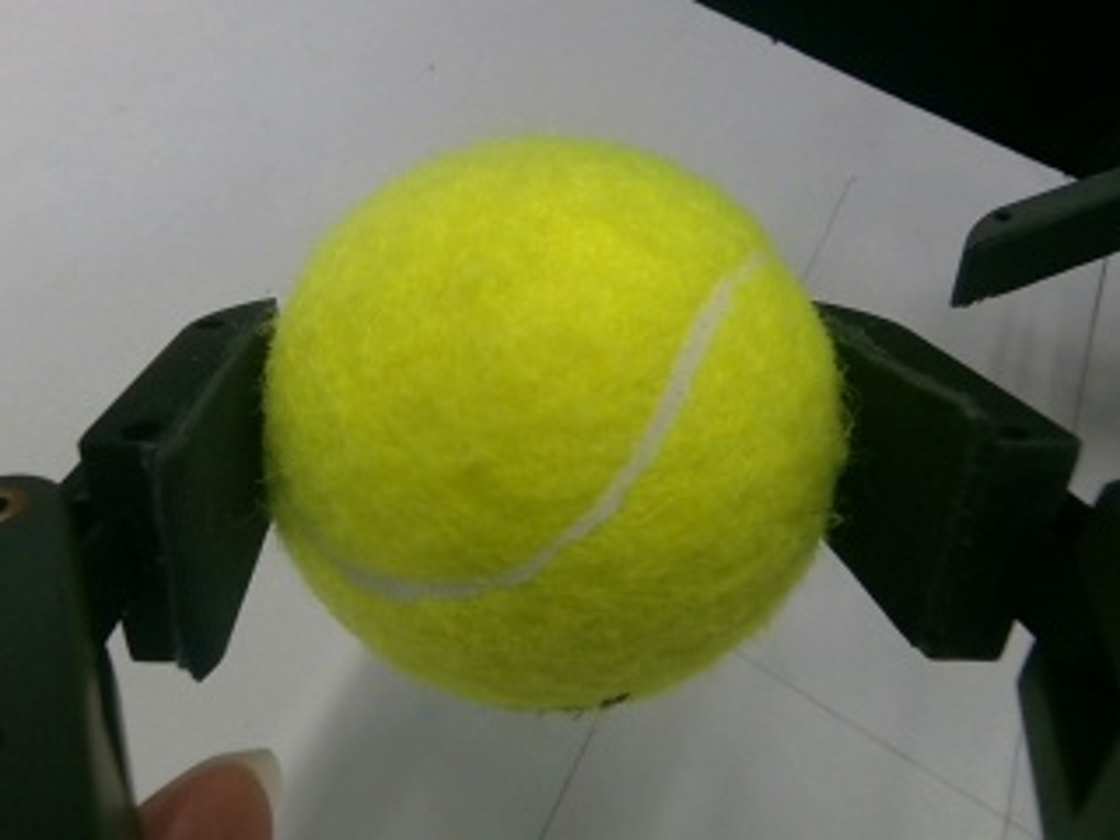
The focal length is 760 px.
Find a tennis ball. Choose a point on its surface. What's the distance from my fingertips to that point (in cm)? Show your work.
Where the fingertips would meet: at (519, 387), depth ≈ 10.8 cm
Tennis ball: at (554, 435), depth ≈ 7.6 cm
Ahead = object depth - fingertip depth = 7.6 - 10.8 = -3.2 cm
Right of the fingertips ≈ 0.2 cm
Down from the fingertips ≈ 0.6 cm
Distance = sqrt(ahead^2 + right^2 + down^2) = sqrt((-3.2)^2 + 0.2^2 + 0.6^2) = 3.3 cm
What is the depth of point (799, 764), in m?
0.17
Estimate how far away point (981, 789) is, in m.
0.18
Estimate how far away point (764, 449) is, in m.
0.08
